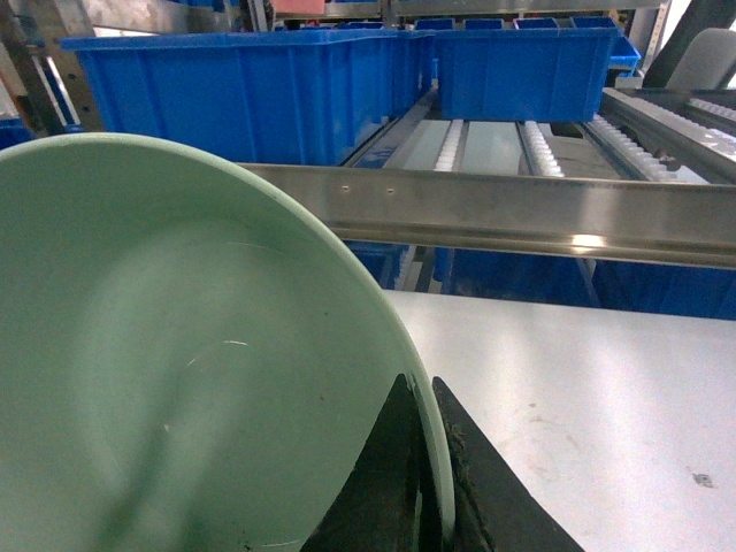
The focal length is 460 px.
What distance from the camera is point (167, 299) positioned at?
12.1cm

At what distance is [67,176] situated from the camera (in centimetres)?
7.9

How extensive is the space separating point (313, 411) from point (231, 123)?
54.8cm

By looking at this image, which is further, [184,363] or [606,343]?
[606,343]

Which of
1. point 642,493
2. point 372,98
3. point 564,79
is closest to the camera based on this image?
point 642,493

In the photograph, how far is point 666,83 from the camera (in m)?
1.722

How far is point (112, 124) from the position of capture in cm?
61.2

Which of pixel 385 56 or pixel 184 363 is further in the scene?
pixel 385 56

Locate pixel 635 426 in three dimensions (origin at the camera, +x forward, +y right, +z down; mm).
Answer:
(480, 270, 148)

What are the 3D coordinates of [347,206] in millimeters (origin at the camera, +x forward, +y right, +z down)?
(591, -37, -100)

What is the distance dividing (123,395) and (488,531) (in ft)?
0.346

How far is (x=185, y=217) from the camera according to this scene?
99 millimetres

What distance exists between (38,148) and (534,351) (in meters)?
0.570

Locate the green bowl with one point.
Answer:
(173, 367)

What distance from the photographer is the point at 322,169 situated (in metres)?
0.568

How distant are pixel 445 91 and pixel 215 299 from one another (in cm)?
96.5

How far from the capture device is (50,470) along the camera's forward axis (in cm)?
11.8

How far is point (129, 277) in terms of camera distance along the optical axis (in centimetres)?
11.8
